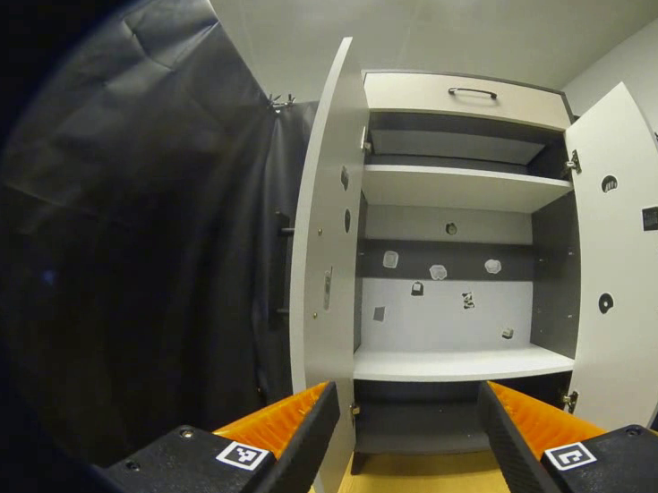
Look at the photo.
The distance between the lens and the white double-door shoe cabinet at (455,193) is 25 in.
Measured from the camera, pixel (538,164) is 25 in away.
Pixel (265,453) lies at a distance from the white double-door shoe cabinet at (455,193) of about 28 in.
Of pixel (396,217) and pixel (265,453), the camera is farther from pixel (396,217).
